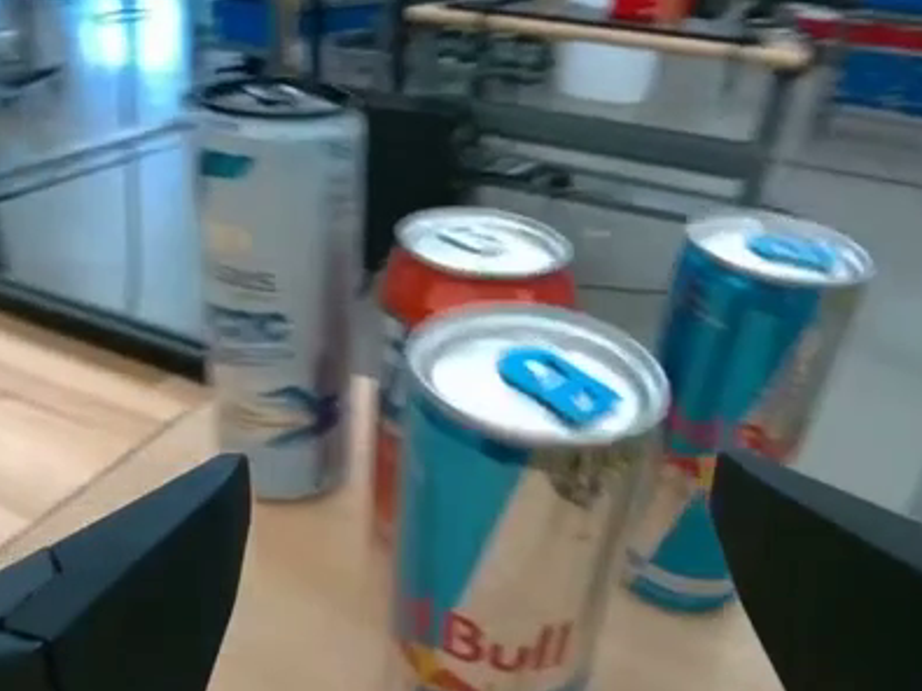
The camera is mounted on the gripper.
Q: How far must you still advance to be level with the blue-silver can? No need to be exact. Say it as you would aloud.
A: thirty millimetres
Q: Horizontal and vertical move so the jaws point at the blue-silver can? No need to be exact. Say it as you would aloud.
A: right: nine millimetres / down: twenty-four millimetres
